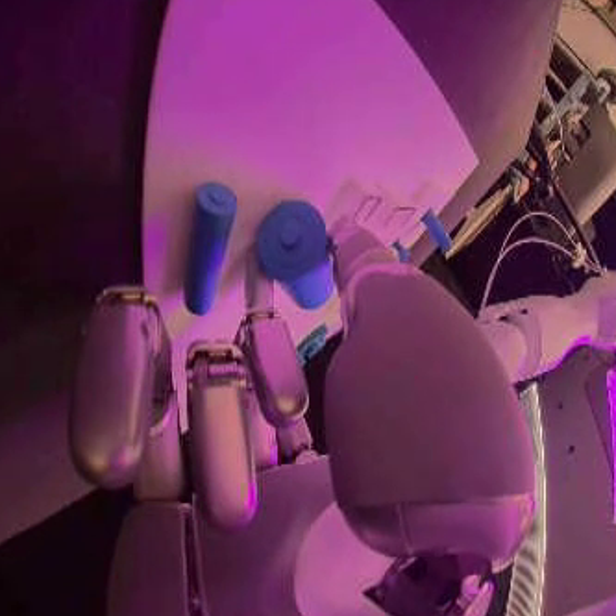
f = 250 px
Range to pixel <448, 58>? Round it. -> 10 centimeters
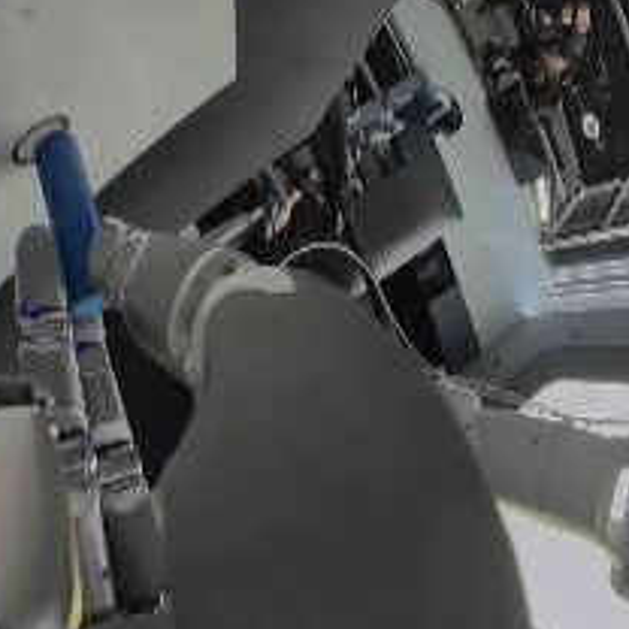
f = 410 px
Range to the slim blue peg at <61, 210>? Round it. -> 11 centimeters
